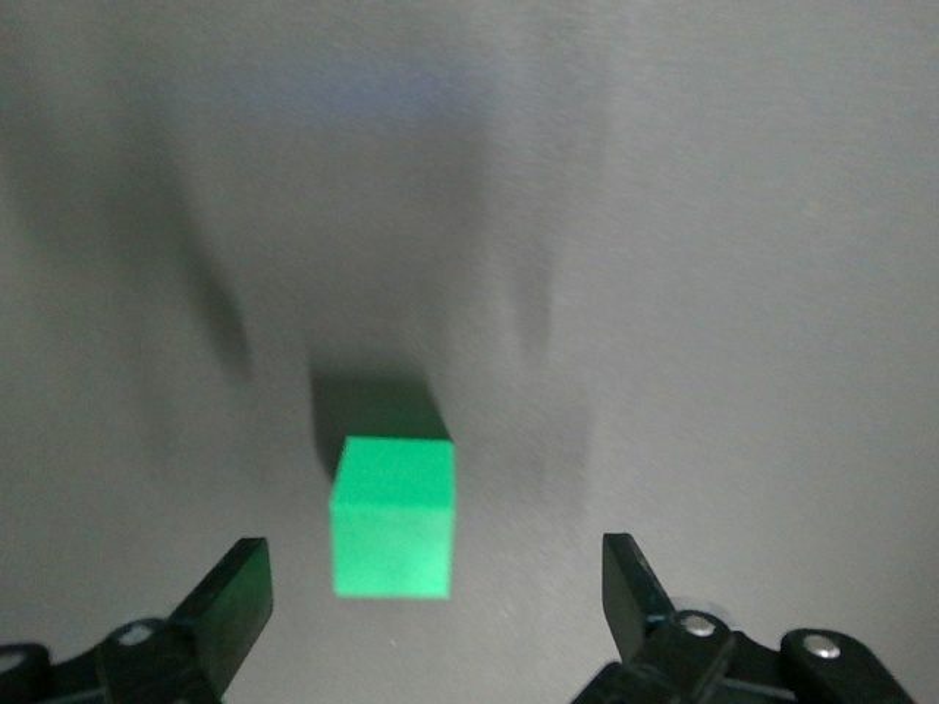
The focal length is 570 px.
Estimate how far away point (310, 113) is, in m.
0.14
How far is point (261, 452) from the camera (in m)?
0.19
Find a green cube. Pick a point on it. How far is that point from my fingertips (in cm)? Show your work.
Where the fingertips would meet: pixel (438, 573), depth ≈ 16.4 cm
Green cube: pixel (392, 505), depth ≈ 16.2 cm
Forward = object depth - fingertip depth = 16.2 - 16.4 = -0.2 cm
Right of the fingertips ≈ -1.3 cm
Down from the fingertips ≈ -2.0 cm
Distance = sqrt(forward^2 + right^2 + down^2) = sqrt((-0.2)^2 + (-1.3)^2 + (-2.0)^2) = 2.4 cm
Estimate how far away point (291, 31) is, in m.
0.14
